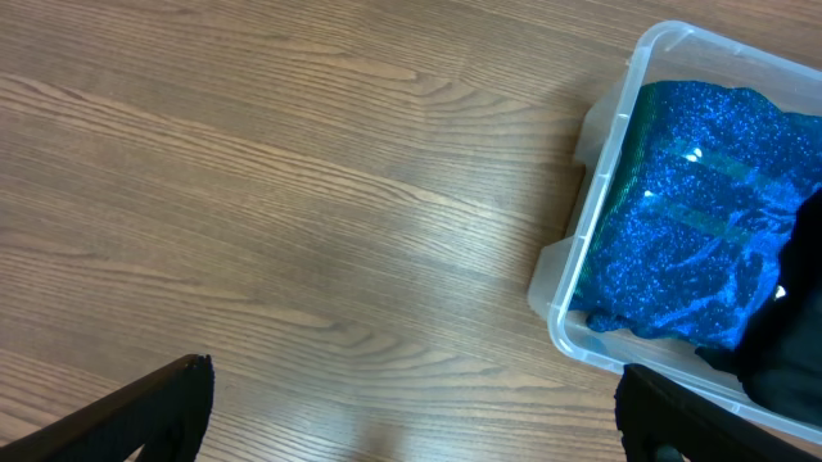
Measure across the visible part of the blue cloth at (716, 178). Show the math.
True size ~ 20.6 cm
Edges: (664, 336), (746, 89)
Apparent size = sqrt((746 - 664)**2 + (336 - 89)**2) = 260 px
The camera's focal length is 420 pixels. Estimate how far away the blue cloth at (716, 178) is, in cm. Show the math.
Distance from the camera = focal length * true size / apparent size = 420 * 20.6 / 260 = 33.3 cm
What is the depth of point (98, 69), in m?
0.456
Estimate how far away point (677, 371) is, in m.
0.366
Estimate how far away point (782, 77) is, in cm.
33.2
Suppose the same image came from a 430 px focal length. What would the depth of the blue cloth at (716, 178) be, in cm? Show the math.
Distance from the camera = focal length * true size / apparent size = 430 * 20.6 / 260 = 34.1 cm
